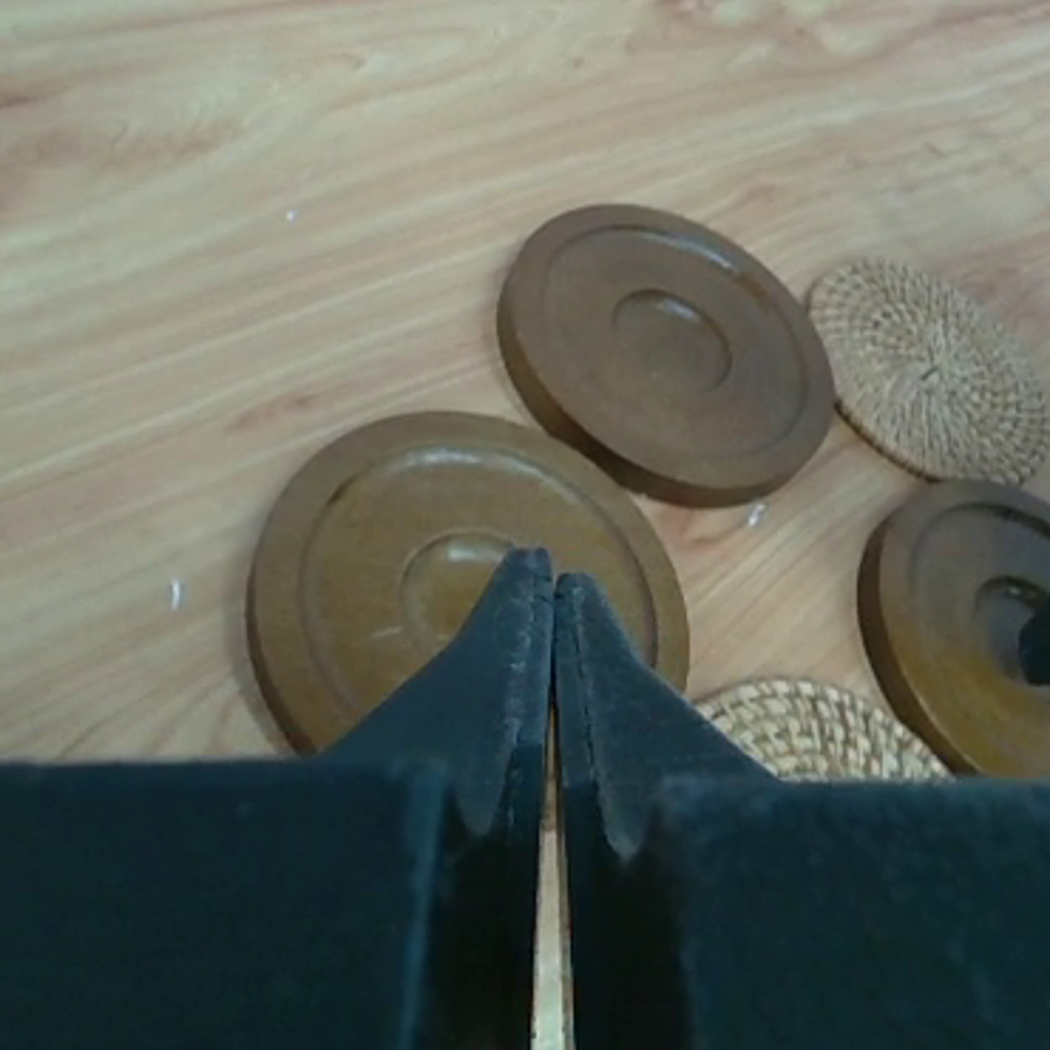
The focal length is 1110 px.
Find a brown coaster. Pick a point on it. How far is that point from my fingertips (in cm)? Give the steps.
Where the fingertips would meet: at (551, 585), depth ≈ 14.9 cm
Brown coaster: at (656, 350), depth ≈ 34.0 cm
Ahead = object depth − fingertip depth = 34.0 − 14.9 = 19.1 cm
Right of the fingertips ≈ 3.1 cm
Down from the fingertips ≈ -4.8 cm
Total distance = √(ahead² + right² + down²) = √(19.1² + 3.1² + (-4.8)²) = 19.9 cm
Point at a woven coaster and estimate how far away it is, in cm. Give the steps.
Position in the image: (940, 387)
Opposite edges: (828, 276), (1029, 477)
Size in pixels = √((1029 − 828)² + (477 − 276)²) = 284 px
Actual size ≈ 9.8 cm
Depth = focal length × actual size / size in pixels = 1110 × 9.8 / 284 = 38.3 cm
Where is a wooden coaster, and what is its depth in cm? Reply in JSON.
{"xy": [966, 563], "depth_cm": 33.6}
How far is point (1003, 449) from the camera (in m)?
0.384
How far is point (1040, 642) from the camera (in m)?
0.306
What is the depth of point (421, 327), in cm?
32.1
